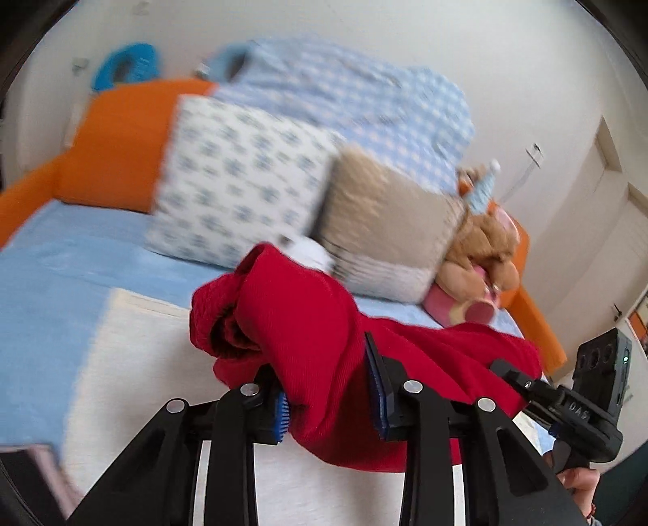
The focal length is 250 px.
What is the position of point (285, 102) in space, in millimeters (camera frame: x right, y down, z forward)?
(-108, -462, 528)

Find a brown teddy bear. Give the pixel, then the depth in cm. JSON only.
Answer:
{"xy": [481, 247], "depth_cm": 62.7}

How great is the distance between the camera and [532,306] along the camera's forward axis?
85.2 cm

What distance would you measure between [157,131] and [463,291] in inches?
38.31

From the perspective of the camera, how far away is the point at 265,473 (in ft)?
0.90

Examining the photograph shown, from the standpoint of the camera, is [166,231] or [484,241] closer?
[166,231]

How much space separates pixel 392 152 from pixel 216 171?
46.5 centimetres

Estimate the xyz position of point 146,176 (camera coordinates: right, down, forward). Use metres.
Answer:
(-0.493, -0.278, 0.503)

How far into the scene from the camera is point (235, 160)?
1.409 feet

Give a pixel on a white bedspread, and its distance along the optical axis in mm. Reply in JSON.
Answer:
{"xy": [170, 388], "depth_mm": 314}

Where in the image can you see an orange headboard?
(121,137)

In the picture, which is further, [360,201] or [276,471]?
[360,201]

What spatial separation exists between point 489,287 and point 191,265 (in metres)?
0.85

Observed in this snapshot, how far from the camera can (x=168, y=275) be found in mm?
482

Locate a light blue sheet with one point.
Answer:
[60,263]

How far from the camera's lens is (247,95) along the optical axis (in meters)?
0.52

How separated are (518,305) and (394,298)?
2.443 feet

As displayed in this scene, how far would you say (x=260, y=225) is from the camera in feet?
1.61

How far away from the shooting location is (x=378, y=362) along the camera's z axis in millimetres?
88

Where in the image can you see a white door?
(608, 226)

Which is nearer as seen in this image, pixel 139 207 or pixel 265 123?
pixel 265 123

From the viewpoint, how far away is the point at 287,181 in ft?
1.56
